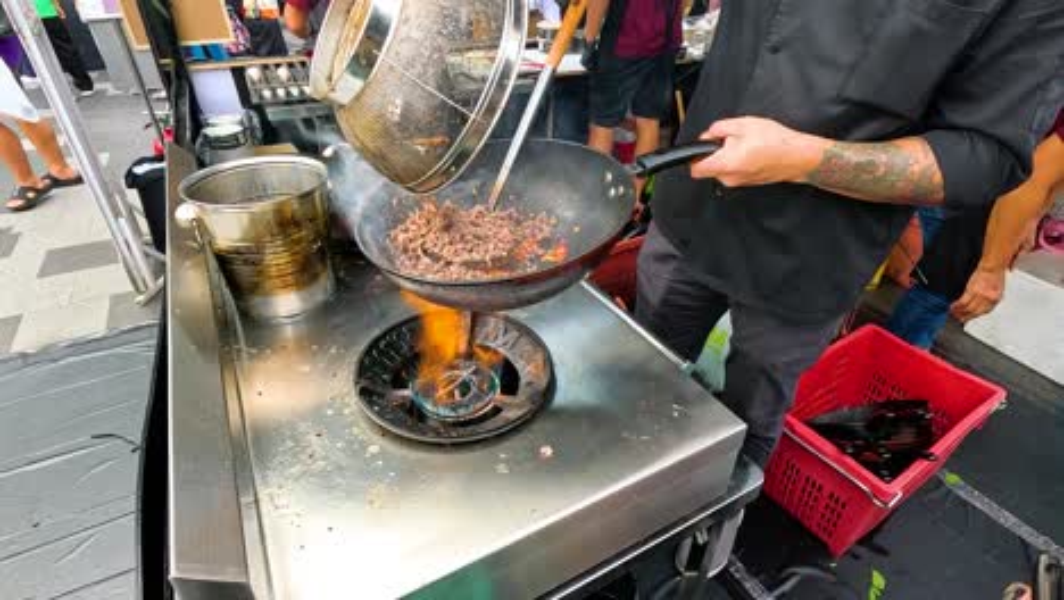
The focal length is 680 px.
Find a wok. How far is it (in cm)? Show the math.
Location: (535, 192)
Edges: (371, 260), (717, 146)
Span in the image = √((717 − 371)² + (260 − 146)²) = 364 px
Actual span ≈ 43.9 cm
Depth = focal length × actual span ÷ span in the image = 680 × 43.9 ÷ 364 = 82.0 cm
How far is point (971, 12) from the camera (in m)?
0.68
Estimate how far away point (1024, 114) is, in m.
0.70
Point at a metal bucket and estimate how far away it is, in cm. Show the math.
Location: (264, 230)
Edges: (228, 162), (310, 307)
Span in the image = √((310 − 228)² + (307 − 162)²) = 167 px
Actual span ≈ 20.9 cm
Depth = focal length × actual span ÷ span in the image = 680 × 20.9 ÷ 167 = 85.1 cm
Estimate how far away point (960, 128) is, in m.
0.73
